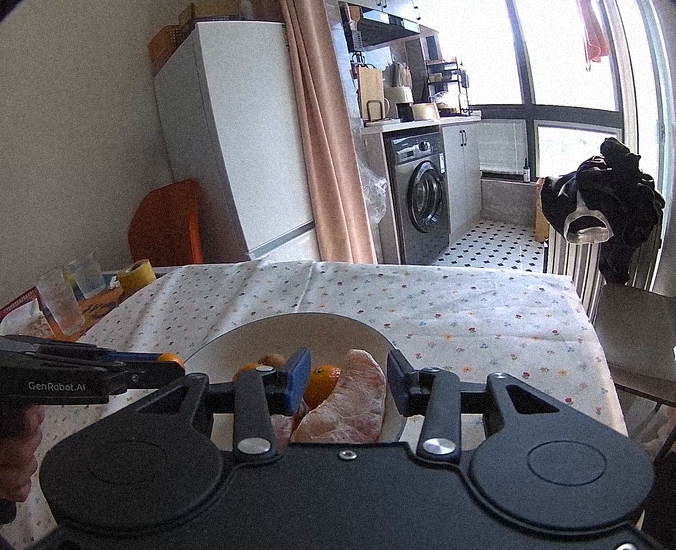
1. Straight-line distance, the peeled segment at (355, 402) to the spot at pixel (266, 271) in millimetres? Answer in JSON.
{"estimate_mm": 328}
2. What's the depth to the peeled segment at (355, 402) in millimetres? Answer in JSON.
{"estimate_mm": 204}
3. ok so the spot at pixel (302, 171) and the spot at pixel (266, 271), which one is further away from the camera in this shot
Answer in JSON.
{"estimate": "spot at pixel (302, 171)"}
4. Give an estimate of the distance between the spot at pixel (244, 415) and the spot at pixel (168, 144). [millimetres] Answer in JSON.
{"estimate_mm": 1515}
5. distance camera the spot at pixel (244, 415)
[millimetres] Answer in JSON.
{"estimate_mm": 67}
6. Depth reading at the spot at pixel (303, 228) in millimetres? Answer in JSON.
{"estimate_mm": 1255}
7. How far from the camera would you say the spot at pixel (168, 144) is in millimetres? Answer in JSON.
{"estimate_mm": 1181}
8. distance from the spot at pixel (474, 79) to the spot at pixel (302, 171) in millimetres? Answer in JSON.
{"estimate_mm": 2055}
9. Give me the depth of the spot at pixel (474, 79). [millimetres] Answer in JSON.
{"estimate_mm": 2158}
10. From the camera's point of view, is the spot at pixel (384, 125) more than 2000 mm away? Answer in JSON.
{"estimate": false}
